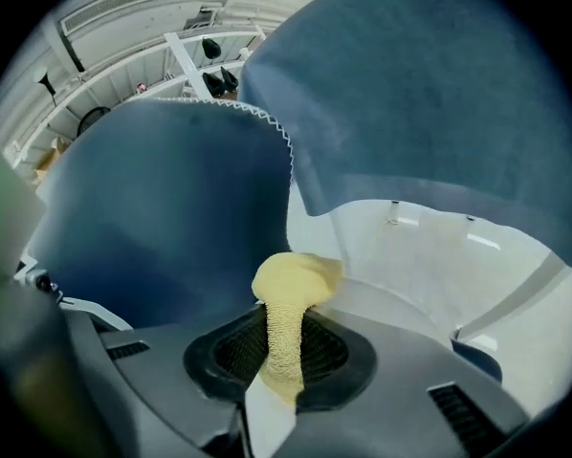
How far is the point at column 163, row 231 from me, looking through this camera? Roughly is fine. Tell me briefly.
Somewhere near 139mm.
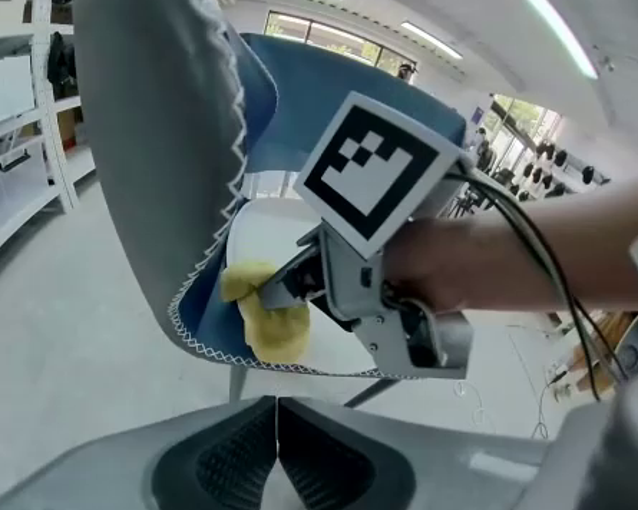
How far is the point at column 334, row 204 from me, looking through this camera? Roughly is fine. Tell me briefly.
Somewhere near 128mm.
